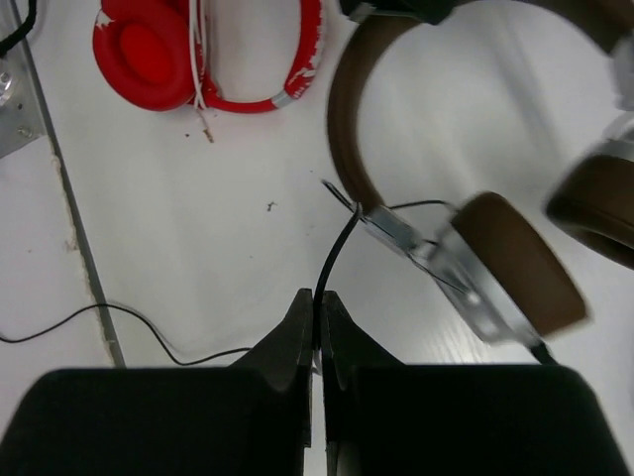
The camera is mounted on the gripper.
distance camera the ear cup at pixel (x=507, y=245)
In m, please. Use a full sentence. Looking through the camera, the ear cup at pixel (x=507, y=245) is about 0.165 m away.
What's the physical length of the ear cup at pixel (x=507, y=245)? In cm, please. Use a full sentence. The physical length of the ear cup at pixel (x=507, y=245) comes to roughly 6.7 cm.
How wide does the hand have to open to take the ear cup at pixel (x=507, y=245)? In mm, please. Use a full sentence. The breadth of the ear cup at pixel (x=507, y=245) is about 25 mm.
